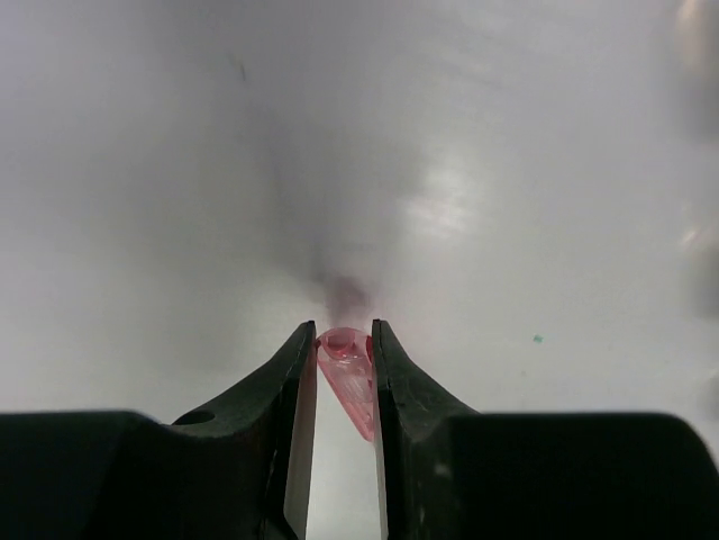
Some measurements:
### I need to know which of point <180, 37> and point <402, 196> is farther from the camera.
Point <402, 196>.

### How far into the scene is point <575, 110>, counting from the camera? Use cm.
12.1cm.

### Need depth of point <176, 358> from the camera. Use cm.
18.6cm.

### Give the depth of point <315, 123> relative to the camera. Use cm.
12.3cm.

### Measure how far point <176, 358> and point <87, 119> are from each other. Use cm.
10.1cm.

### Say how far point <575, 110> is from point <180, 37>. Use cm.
10.5cm.

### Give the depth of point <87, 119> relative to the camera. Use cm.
12.1cm.

